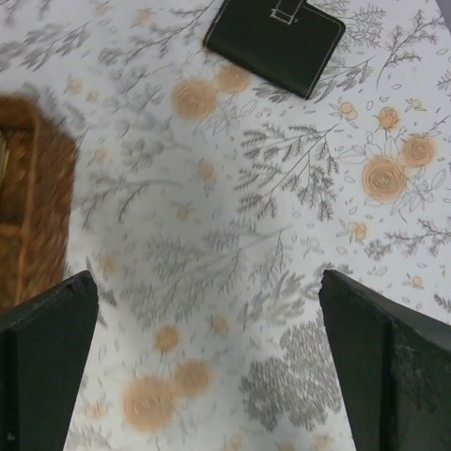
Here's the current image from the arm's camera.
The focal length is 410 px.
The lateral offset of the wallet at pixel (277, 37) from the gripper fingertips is 5.8 cm to the right.
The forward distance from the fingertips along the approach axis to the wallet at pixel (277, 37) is 27.0 cm.
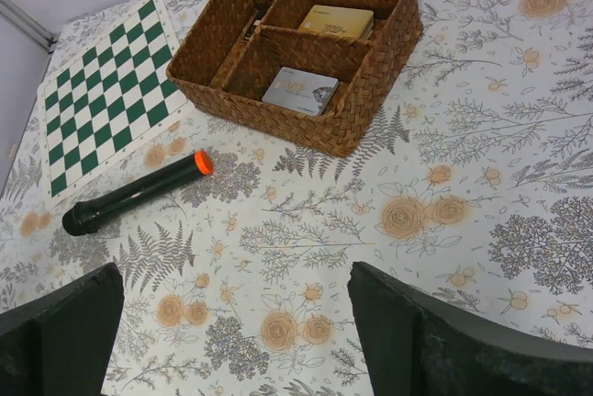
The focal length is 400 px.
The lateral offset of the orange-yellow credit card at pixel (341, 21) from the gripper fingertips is 12.7 cm to the right.
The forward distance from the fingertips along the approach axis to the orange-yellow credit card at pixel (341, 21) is 42.0 cm.
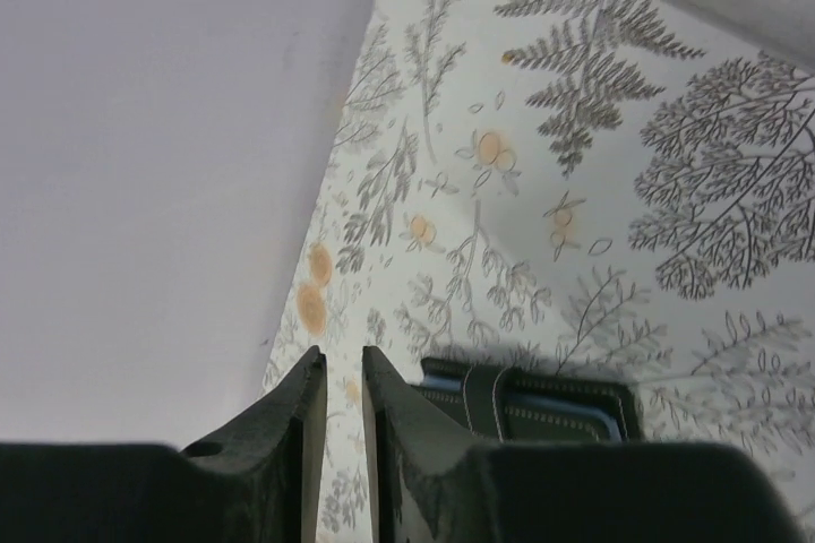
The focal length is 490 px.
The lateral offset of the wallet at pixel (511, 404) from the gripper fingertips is 6.6 cm to the right.
